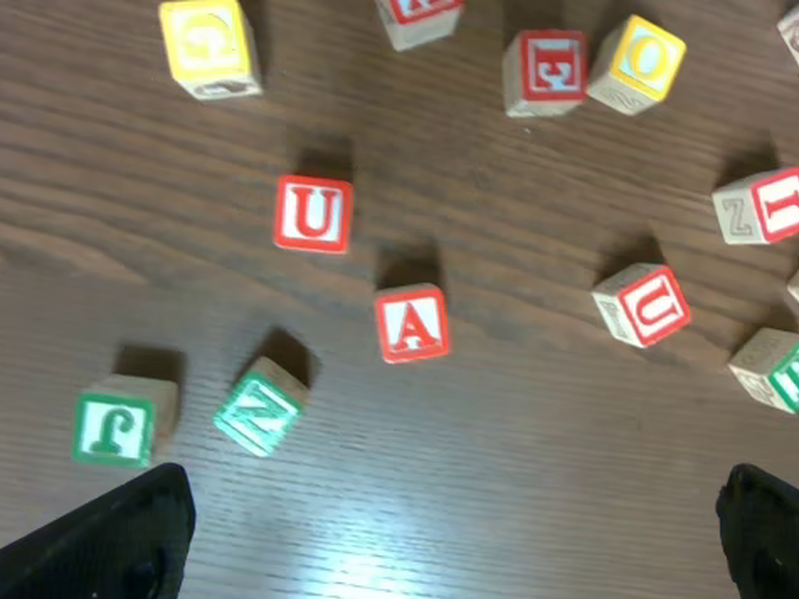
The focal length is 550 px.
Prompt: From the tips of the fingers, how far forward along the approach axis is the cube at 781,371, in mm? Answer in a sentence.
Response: Along where the gripper points, the separation between its tips and the cube at 781,371 is 159 millimetres.

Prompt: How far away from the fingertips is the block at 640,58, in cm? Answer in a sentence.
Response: The block at 640,58 sits 22.5 centimetres from the gripper's fingertips.

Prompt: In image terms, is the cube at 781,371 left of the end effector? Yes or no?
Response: no

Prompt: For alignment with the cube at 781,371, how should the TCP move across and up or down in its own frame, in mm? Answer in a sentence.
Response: The in-plane displacement from the gripper axis to the cube at 781,371 amounts to 166 millimetres right and 78 millimetres down.

